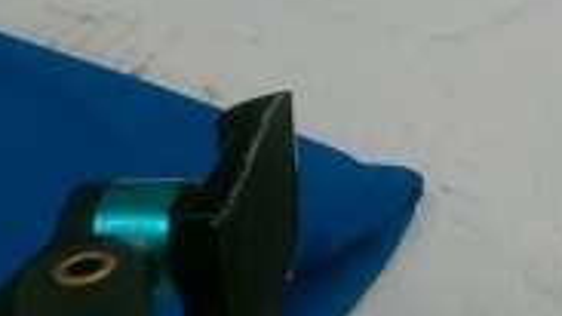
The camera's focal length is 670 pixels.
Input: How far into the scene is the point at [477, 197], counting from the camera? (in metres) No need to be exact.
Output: I'd estimate 0.19 m.
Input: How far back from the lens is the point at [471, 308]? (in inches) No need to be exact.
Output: About 7 in.
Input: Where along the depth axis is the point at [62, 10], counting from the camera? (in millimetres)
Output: It's about 296 mm away.
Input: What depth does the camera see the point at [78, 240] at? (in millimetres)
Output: That's 84 mm.
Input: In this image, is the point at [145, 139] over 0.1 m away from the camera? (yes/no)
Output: yes
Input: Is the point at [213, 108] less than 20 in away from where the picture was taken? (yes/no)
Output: yes
